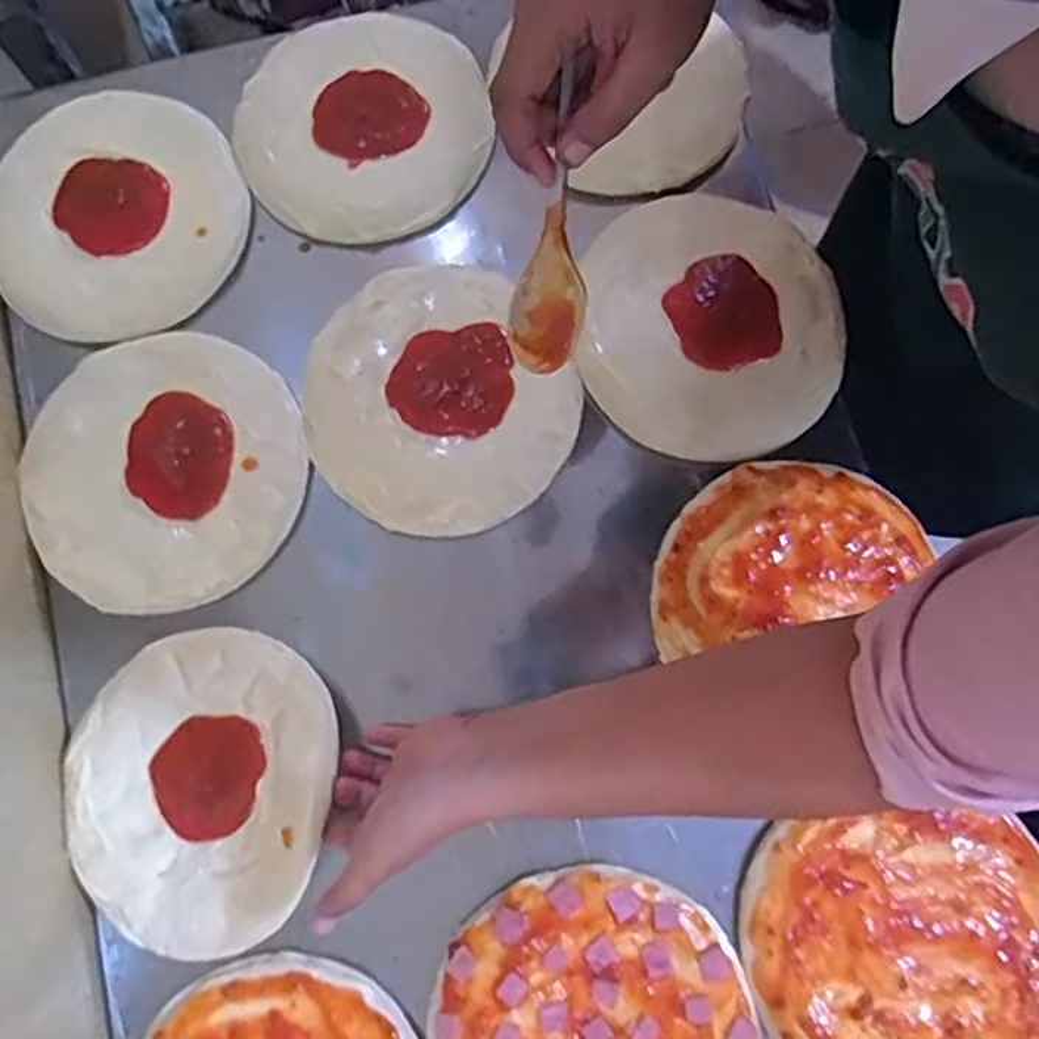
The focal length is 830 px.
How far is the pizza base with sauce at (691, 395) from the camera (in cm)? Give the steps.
Endpoints: (574, 356), (846, 356)
Physical size: about 19.8 cm
Apparent size = 846 - 574 = 272 px
Distance = focal length * physical size / apparent size = 830 * 19.8 / 272 = 60.4 cm
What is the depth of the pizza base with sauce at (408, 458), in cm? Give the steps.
Endpoints: (301, 402), (583, 402)
Physical size: about 20.2 cm
Apparent size = 583 - 301 = 282 px
Distance = focal length * physical size / apparent size = 830 * 20.2 / 282 = 59.5 cm
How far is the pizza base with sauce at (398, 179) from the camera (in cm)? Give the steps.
Endpoints: (232, 128), (495, 128)
Physical size: about 20.8 cm
Apparent size = 495 - 232 = 263 px
Distance = focal length * physical size / apparent size = 830 * 20.8 / 263 = 65.6 cm
